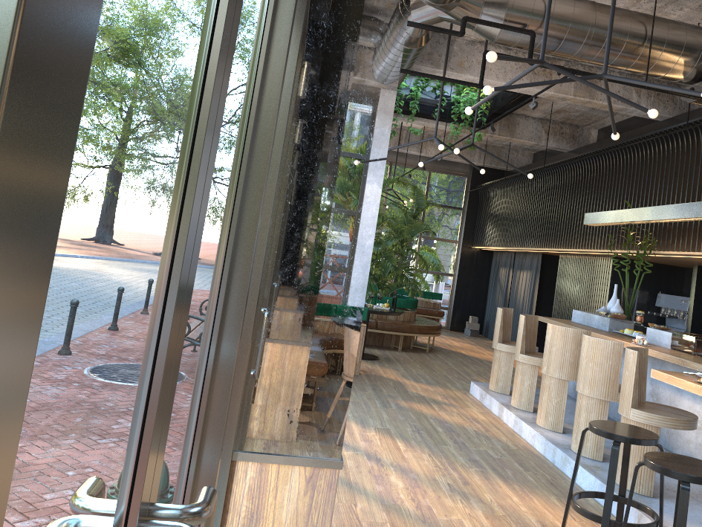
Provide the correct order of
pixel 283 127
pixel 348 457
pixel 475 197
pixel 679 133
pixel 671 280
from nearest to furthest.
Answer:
pixel 283 127
pixel 348 457
pixel 679 133
pixel 671 280
pixel 475 197

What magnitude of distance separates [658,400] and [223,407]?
5.69m

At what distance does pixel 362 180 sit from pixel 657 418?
3224 millimetres

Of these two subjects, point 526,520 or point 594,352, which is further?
point 594,352

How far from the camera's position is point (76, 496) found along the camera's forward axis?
0.61 meters

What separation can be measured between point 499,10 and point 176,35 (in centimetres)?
522

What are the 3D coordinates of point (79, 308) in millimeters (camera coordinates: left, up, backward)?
(199, -32, -514)

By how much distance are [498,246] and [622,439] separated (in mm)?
10142

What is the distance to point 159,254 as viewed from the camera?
0.78 meters

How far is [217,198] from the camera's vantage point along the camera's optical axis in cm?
122

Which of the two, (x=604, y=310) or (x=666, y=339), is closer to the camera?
(x=666, y=339)

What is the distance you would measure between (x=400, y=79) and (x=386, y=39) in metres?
5.07

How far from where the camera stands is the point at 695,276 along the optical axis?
8670 millimetres

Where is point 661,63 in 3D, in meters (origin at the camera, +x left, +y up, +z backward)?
(-2.76, 1.78, -5.53)

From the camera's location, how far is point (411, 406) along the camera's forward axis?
7.09 m

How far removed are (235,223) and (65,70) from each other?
133 cm

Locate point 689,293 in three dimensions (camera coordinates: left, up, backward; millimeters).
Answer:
(-5130, -469, -9613)

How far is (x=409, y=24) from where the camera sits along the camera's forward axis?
5.16 metres

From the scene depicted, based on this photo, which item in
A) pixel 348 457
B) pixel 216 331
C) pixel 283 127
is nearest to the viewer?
pixel 216 331

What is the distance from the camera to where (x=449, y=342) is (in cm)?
1338

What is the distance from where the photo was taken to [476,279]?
621 inches

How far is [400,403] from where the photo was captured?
7167 millimetres

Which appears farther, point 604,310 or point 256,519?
point 604,310
